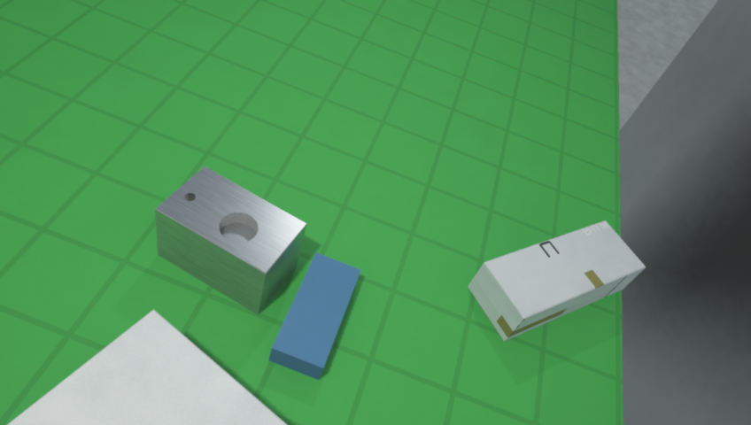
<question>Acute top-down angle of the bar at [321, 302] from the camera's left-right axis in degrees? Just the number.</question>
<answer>74</answer>
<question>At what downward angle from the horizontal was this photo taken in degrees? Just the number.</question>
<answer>48</answer>
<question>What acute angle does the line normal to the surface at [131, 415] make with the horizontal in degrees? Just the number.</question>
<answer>90</answer>
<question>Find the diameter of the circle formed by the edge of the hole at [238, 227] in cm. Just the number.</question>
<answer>2.3</answer>
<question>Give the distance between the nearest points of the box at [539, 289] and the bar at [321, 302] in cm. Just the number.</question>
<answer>8.3</answer>
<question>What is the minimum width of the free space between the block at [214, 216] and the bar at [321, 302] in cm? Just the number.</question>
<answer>1.0</answer>
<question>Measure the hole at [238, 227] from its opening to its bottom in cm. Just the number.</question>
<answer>1.0</answer>
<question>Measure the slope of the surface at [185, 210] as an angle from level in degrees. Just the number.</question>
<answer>0</answer>
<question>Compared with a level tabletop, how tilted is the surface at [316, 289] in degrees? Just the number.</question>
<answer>0</answer>
